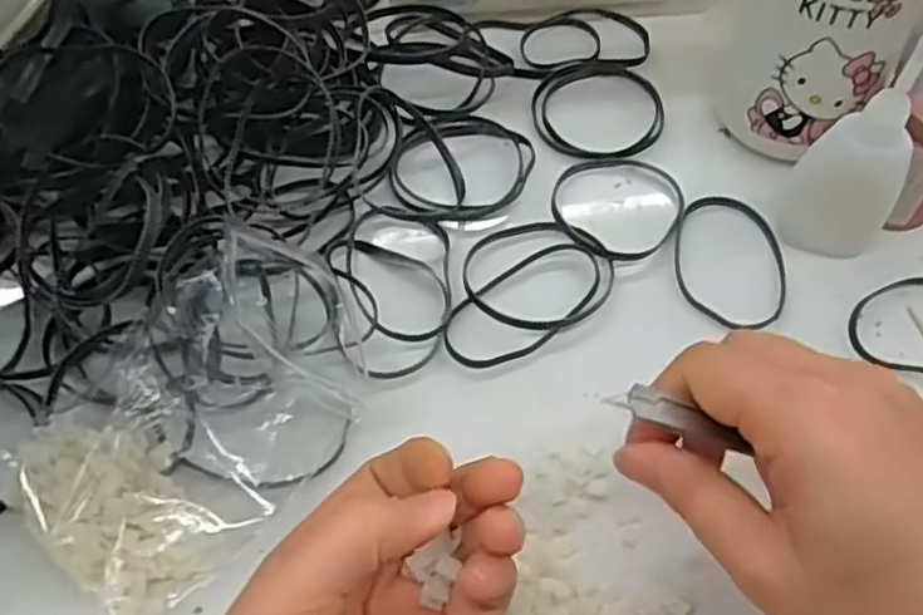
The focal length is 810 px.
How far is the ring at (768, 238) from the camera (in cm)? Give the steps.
Opposite edges: (729, 196), (729, 328)
Actual span ≈ 5.8 cm
Span in the image = 328 − 196 = 132 px
Distance from the camera = focal length × actual span ÷ span in the image = 810 × 5.8 ÷ 132 = 35.6 cm
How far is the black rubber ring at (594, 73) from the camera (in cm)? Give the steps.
Opposite edges: (531, 110), (664, 110)
Actual span ≈ 6.6 cm
Span in the image = 664 − 531 = 133 px
Distance from the camera = focal length × actual span ÷ span in the image = 810 × 6.6 ÷ 133 = 40.2 cm
